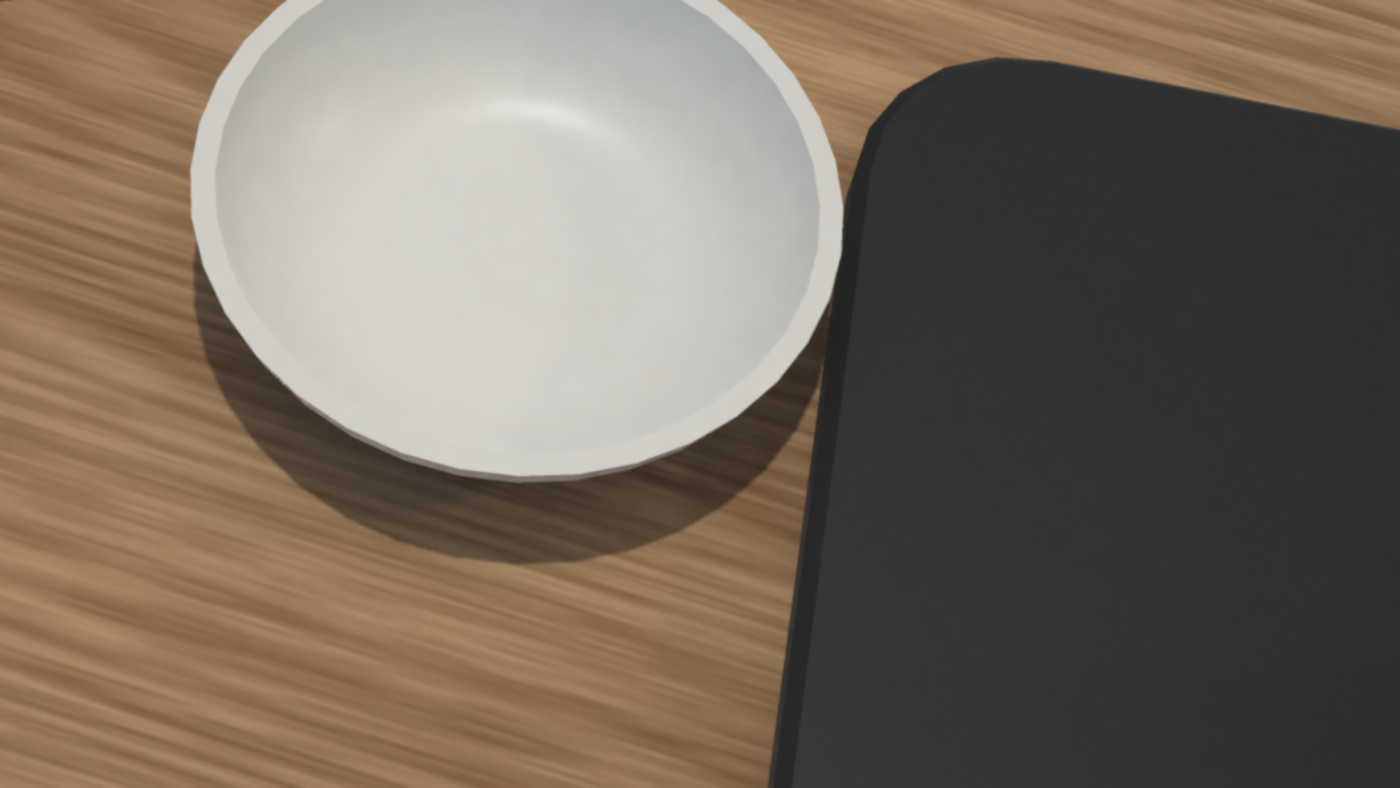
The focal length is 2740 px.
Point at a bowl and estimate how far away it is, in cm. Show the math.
Position in the image: (517, 224)
Edge pixels: (197, 241), (841, 241)
Size in the image = 841 − 197 = 644 px
Physical size ≈ 8.0 cm
Distance = focal length × physical size / size in the image = 2740 × 8.0 / 644 = 34.0 cm
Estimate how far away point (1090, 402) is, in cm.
35.3
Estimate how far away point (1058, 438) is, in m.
0.350
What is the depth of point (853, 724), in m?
0.326
